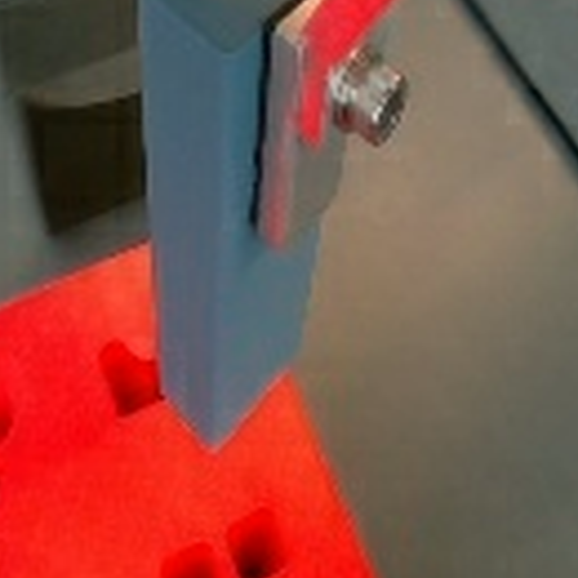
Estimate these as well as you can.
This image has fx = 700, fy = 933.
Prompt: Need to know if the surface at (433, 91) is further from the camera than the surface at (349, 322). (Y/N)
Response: Y

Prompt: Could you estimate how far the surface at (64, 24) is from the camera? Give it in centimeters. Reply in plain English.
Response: The surface at (64, 24) is at a depth of 38.7 centimeters.

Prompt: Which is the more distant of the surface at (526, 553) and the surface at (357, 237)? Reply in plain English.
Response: Of the two, the surface at (526, 553) and the surface at (357, 237), the farther is the surface at (357, 237).

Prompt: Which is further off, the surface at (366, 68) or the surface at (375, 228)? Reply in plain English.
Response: Comparing the surface at (375, 228) and the surface at (366, 68), the more distant object is the surface at (375, 228).

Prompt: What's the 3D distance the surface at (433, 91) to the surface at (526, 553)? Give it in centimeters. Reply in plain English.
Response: Straight-line distance, the surface at (433, 91) to the surface at (526, 553): 21.1 centimeters.

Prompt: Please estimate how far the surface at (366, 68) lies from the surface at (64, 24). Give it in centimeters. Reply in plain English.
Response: From the surface at (366, 68) to the surface at (64, 24) it is 32.0 centimeters.

